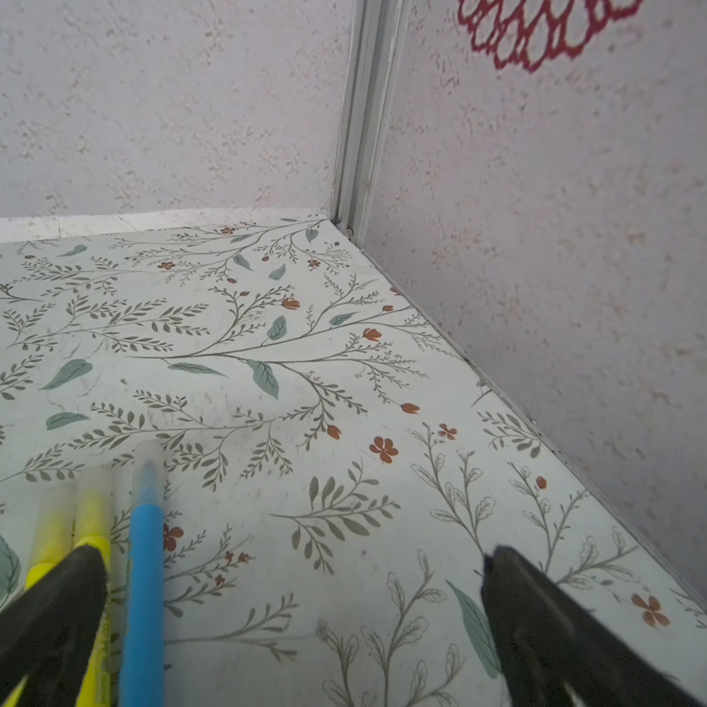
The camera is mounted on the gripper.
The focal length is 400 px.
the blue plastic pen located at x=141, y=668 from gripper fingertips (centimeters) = 9.5
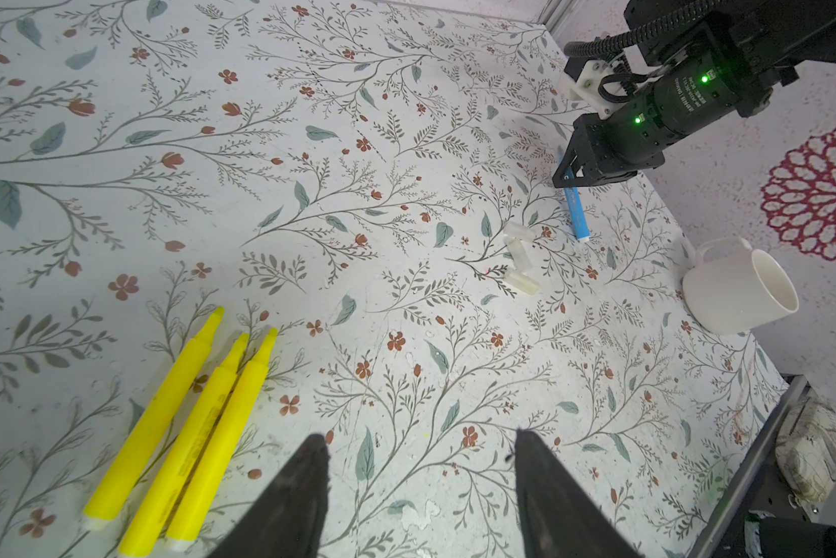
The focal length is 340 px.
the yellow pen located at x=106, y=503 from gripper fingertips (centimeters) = 19.8
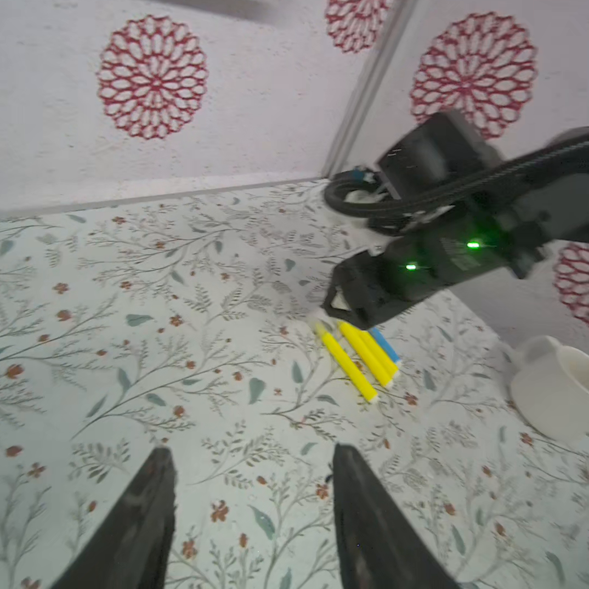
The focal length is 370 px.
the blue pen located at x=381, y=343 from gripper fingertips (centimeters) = 44.0
